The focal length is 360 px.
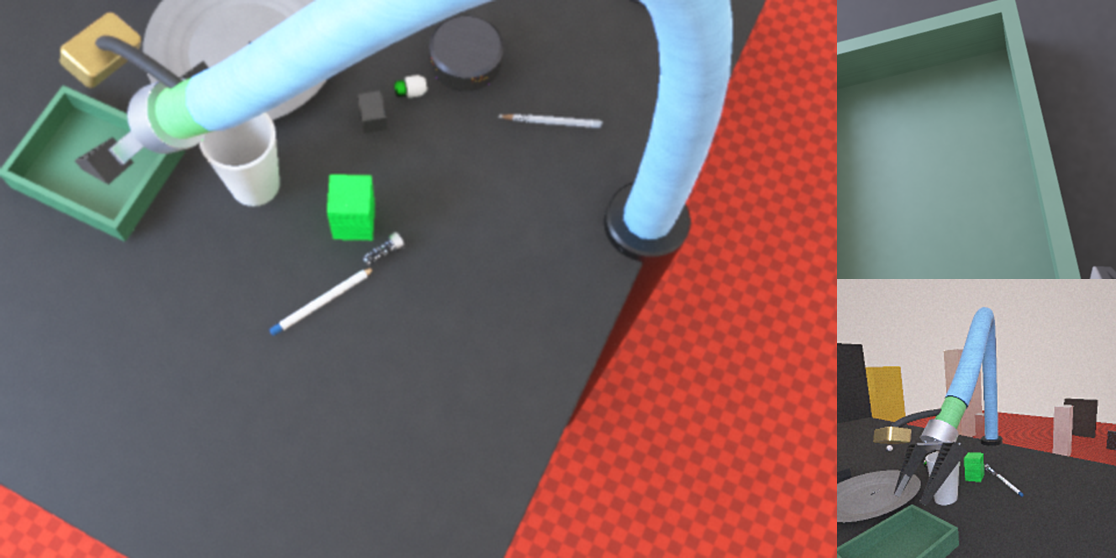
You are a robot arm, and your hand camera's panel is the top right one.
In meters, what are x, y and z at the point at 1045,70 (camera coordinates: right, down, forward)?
(0.035, -0.035, 0.191)

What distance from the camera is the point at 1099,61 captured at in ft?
0.62

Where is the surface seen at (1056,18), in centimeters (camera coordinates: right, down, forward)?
(4.2, -6.4, 19.9)

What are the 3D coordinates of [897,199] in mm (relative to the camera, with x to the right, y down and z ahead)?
(-39, 30, 177)

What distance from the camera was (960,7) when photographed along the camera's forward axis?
21.2 centimetres

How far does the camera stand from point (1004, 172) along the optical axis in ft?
0.57

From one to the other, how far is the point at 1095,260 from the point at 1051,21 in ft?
0.40

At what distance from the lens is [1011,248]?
16.3 cm

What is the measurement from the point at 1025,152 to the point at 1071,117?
1.12 inches

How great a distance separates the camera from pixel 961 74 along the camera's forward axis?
19.4 centimetres

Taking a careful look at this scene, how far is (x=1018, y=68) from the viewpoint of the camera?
156 millimetres

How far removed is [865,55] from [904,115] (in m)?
0.04

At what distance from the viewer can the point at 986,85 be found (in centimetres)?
19.0

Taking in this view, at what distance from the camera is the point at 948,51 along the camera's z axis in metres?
0.19

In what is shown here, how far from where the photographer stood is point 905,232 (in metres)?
0.17
